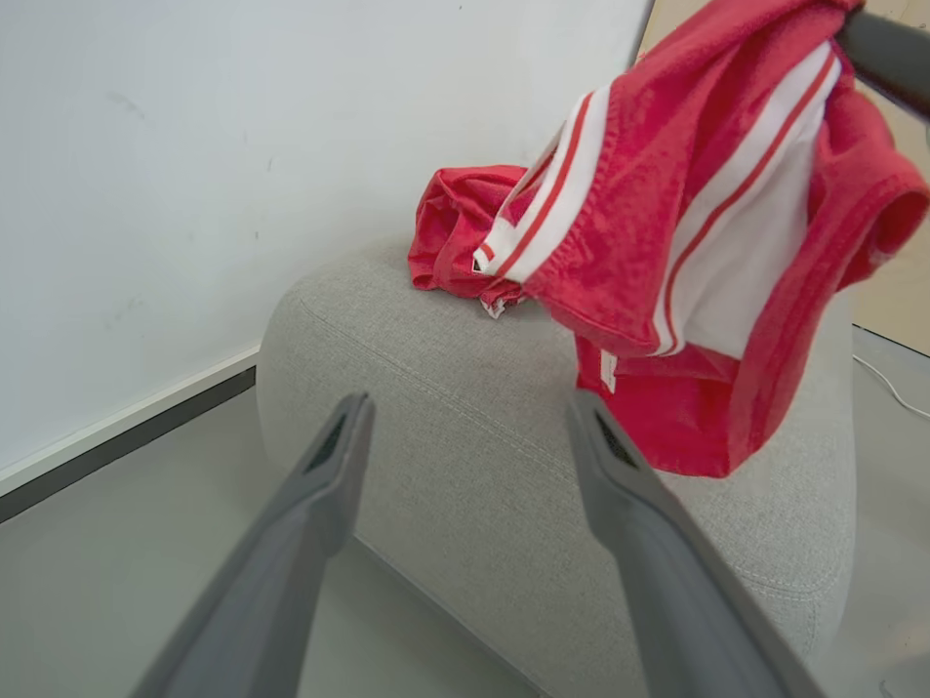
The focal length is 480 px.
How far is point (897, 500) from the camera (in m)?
0.887
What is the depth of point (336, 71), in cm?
64.1
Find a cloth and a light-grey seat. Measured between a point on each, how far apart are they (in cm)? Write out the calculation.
Cloth: at (464, 196), depth ≈ 41.2 cm
Light-grey seat: at (472, 523), depth ≈ 38.0 cm
Difference in the image plane ≈ 27.3 cm
Depth difference = 41.2 − 38.0 = 3.2 cm
Total distance = √(difference in the image plane² + depth difference²) = √(27.3² + 3.2²) = 27.5 cm
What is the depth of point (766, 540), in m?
0.320
